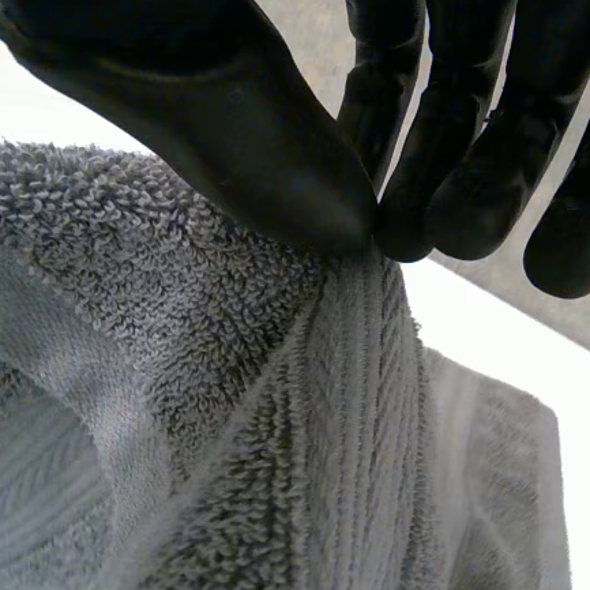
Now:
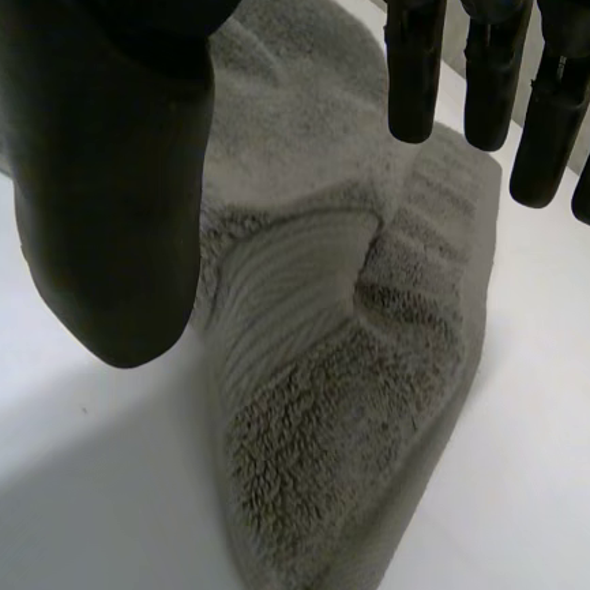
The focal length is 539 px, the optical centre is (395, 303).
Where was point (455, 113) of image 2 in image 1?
[470, 329]
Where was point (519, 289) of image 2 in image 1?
[581, 578]
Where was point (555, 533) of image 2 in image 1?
out of view
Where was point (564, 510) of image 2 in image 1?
out of view
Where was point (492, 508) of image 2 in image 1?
out of view
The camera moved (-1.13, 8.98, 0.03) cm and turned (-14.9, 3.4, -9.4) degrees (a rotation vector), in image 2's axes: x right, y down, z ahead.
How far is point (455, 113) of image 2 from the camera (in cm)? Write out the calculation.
Match in image 1: (470, 329)
Lens distortion: small
Without the rotation = (470, 329) rotated by (14.9, -3.4, 9.4) degrees = (445, 198)
Shift in y = 198 - 113 = 85 px
Pixels from centre = 198 - 303 = -105 px
Depth = (focal length * move down - pixels from centre * move ahead) / shift = (539 * 8.98 - (-105) * 0.03) / 85 = (4840.22 - (-3.15)) / 85 = 4843.37 / 85 = 57.0 cm
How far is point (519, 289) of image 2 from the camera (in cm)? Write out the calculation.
Match in image 1: (581, 578)
Lens distortion: small
Without the rotation = (581, 578) rotated by (14.9, -3.4, 9.4) degrees = (499, 437)
Shift in y = 437 - 289 = 148 px
Pixels from centre = 437 - 303 = 134 px
Depth = (focal length * move down - pixels from centre * move ahead) / shift = (539 * 8.98 - 134 * 0.03) / 148 = (4840.22 - 4.02) / 148 = 4836.2 / 148 = 32.7 cm
